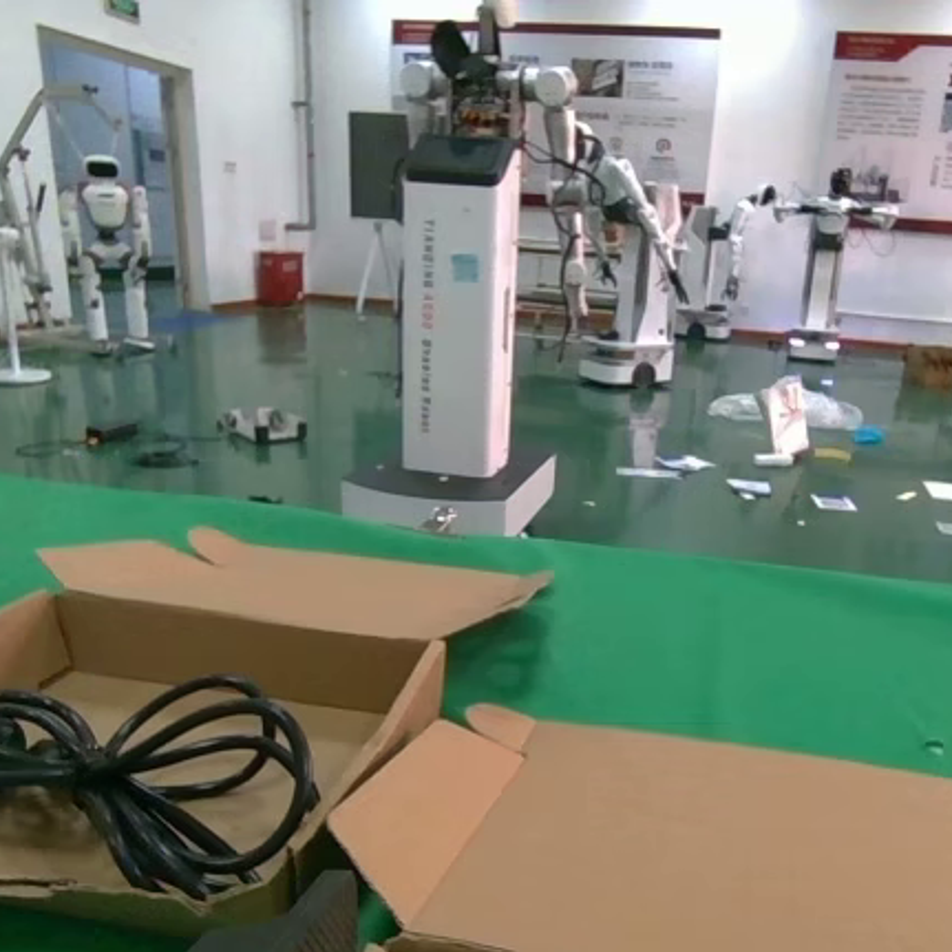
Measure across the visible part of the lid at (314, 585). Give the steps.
Physical size: about 31.1 cm
Edges: (43, 550), (507, 610)
Size in the image = sqrt((507 - 43)^2 + (610 - 550)^2) = 468 px
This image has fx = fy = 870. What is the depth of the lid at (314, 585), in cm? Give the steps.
Depth = focal length * physical size / size in the image = 870 * 31.1 / 468 = 57.8 cm
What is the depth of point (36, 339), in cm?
531.1
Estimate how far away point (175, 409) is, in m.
4.306
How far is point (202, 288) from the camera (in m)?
6.414
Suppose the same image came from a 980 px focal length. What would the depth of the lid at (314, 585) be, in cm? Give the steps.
Depth = focal length * physical size / size in the image = 980 * 31.1 / 468 = 65.1 cm
